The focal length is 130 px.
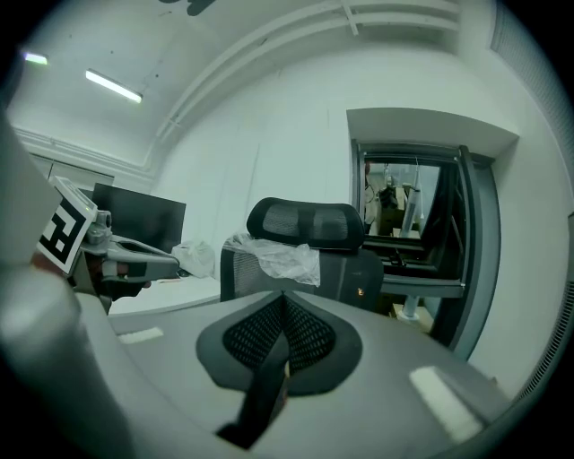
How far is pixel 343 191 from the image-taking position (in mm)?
559

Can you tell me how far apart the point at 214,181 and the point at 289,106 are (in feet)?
2.83

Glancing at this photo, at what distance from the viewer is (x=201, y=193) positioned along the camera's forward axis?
120.9 cm

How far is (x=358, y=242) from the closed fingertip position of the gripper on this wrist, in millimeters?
351

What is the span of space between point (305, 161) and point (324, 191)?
20.6 cm

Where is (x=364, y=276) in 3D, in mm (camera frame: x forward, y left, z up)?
(361, -241, -153)

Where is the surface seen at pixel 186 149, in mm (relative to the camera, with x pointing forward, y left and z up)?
(1802, 1639, 1281)

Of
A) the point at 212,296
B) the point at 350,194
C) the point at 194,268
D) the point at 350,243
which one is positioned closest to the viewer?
the point at 350,243

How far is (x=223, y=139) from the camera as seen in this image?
1173 mm

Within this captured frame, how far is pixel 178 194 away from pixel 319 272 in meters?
2.08

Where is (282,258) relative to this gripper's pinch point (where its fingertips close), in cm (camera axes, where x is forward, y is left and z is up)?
(28.7, 0.0, -4.4)

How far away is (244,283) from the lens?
1.303 feet

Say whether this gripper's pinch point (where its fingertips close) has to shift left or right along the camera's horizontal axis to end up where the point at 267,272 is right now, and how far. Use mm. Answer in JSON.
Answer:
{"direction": "left", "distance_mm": 42}

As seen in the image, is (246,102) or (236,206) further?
(246,102)

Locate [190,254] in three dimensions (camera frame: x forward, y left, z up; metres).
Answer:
(0.803, 0.632, -0.191)

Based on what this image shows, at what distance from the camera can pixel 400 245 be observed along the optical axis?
1080 millimetres

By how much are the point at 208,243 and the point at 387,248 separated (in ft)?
5.24

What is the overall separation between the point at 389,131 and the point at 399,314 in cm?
181.3

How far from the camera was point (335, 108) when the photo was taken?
619 millimetres

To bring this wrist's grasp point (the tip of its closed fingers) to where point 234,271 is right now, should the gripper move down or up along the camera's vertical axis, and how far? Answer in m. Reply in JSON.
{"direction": "down", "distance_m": 0.093}

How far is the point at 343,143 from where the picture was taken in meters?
0.58

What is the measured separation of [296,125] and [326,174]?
42.2 centimetres

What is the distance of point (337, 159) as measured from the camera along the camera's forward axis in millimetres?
590

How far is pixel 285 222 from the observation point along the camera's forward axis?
1.446ft

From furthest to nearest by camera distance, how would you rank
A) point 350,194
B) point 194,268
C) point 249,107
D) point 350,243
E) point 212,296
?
1. point 249,107
2. point 194,268
3. point 212,296
4. point 350,194
5. point 350,243

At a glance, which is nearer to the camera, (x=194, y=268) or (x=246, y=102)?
(x=194, y=268)

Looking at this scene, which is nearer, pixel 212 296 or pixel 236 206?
pixel 212 296
